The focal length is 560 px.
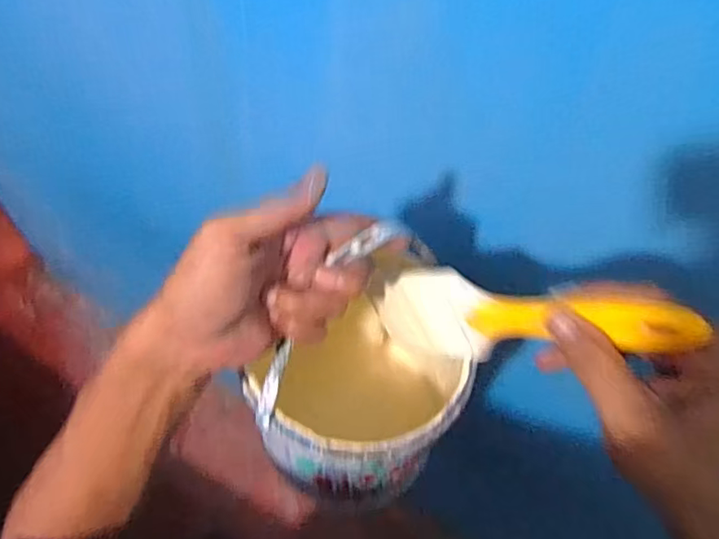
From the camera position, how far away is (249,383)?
0.40 meters

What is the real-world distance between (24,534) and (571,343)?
1.157 ft

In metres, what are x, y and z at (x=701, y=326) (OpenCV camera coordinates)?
(0.148, 0.025, 0.258)

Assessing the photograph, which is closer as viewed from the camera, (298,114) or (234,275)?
(234,275)

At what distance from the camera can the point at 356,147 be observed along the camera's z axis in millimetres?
553

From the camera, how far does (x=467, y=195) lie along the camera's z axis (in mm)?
533

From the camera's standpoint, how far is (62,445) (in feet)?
1.11

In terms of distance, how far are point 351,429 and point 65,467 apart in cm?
37.7

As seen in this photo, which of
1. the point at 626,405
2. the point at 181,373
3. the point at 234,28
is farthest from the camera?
the point at 234,28

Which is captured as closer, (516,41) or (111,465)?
(111,465)

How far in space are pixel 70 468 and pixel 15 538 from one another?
64mm

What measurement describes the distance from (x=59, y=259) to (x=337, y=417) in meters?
1.17

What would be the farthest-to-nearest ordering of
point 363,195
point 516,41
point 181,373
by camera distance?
1. point 363,195
2. point 516,41
3. point 181,373

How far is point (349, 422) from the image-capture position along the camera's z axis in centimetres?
66.9

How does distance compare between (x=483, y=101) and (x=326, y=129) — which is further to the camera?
(x=326, y=129)

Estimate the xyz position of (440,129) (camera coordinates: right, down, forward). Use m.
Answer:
(0.072, -0.125, 0.509)

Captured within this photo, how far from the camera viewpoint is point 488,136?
0.50 metres

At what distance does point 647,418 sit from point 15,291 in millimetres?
1771

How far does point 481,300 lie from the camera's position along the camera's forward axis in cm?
33.9

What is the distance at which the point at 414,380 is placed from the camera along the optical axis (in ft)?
1.98

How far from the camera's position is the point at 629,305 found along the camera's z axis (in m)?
0.28

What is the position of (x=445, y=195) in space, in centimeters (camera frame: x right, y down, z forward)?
(8.1, -7.0, 54.1)

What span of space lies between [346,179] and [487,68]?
176 mm
